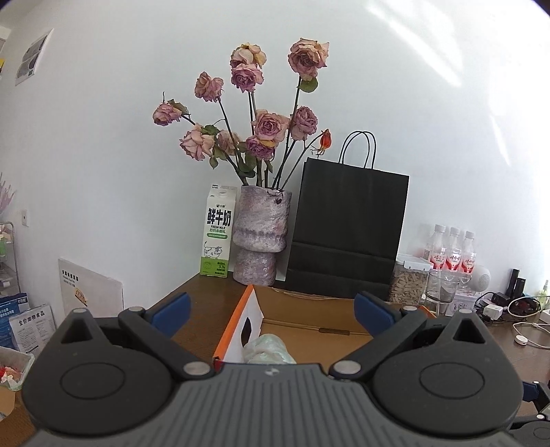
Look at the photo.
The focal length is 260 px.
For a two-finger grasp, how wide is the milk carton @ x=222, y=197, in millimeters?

Close to 70 mm.

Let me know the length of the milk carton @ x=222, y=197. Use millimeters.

Looks like 235 mm.

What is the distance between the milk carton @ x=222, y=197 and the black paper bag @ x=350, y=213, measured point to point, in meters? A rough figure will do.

I get 0.32 m.

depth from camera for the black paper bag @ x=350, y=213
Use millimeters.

Maybe 585 mm.

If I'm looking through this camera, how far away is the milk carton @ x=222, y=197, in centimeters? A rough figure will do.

Roughly 64 cm from the viewpoint.

